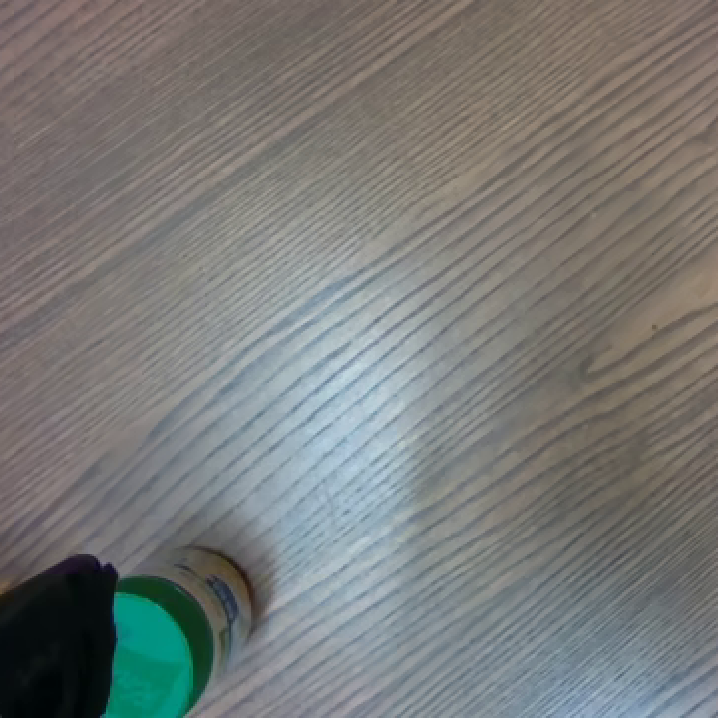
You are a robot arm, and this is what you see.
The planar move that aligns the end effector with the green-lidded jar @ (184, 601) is 11.7 cm left and 13.9 cm down.
